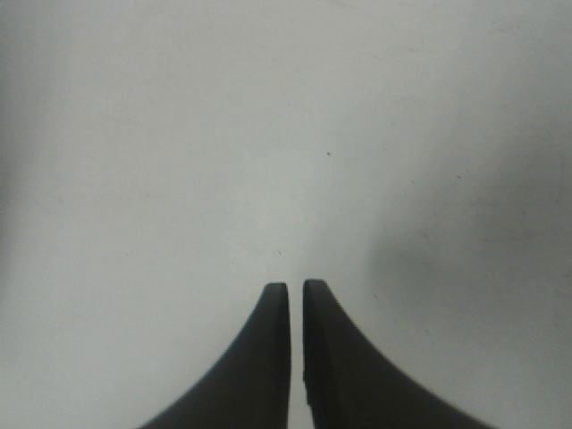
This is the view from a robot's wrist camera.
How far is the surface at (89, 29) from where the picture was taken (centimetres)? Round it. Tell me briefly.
From where the picture was taken, the surface at (89, 29) is about 23 cm away.
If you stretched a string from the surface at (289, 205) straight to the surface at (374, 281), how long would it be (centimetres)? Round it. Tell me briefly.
Measured point to point, the surface at (289, 205) and the surface at (374, 281) are 5 cm apart.
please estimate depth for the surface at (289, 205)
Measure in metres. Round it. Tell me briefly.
Measured from the camera, the surface at (289, 205) is 0.21 m away.
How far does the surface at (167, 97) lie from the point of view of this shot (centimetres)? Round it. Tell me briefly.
The camera is separated from the surface at (167, 97) by 23 cm.
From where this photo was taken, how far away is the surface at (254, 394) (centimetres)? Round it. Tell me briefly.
The surface at (254, 394) appears at a camera distance of 7 cm.
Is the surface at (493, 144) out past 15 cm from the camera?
yes
